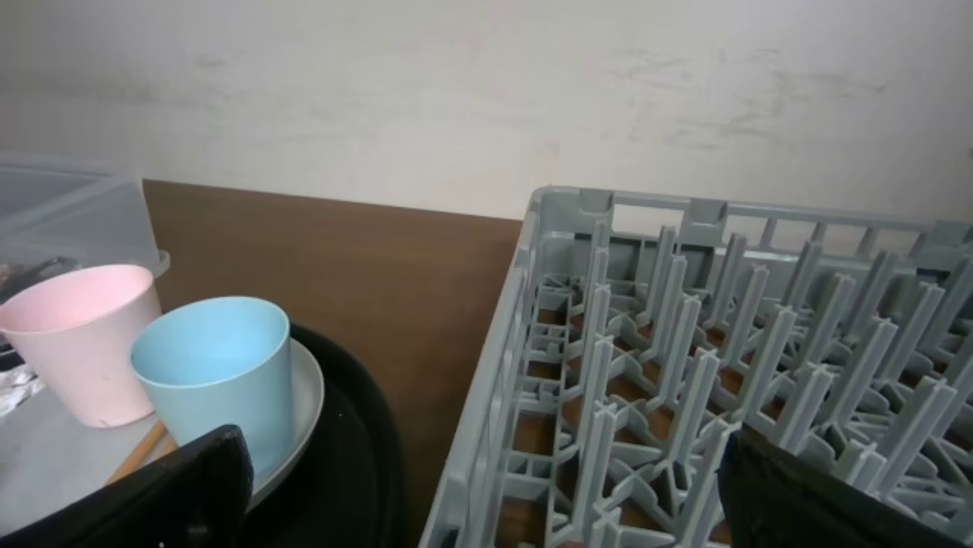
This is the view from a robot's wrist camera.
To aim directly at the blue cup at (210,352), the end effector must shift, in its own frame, down.
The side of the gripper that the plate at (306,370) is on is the left.
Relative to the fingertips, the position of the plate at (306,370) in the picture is higher.
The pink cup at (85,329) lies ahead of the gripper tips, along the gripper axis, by 6.1 inches.
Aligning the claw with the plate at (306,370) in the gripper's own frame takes 4.8 inches left and 5.1 inches down.
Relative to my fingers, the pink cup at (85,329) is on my left.
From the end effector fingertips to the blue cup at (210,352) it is 9.9 inches.
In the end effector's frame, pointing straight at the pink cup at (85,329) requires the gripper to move down.
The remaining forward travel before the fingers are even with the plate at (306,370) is 8.2 inches.
